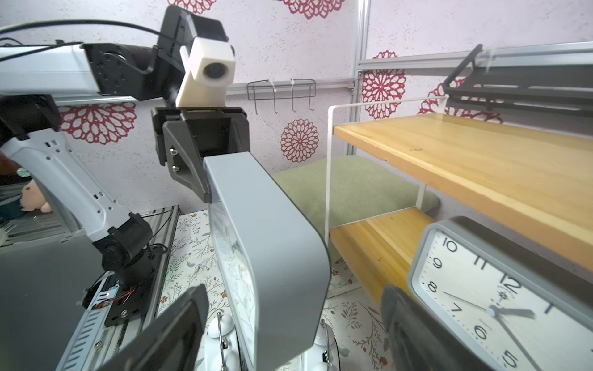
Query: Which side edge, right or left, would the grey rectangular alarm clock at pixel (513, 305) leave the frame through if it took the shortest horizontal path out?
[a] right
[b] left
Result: [a]
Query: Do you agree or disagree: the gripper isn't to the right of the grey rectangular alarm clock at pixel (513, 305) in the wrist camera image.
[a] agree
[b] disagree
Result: [a]
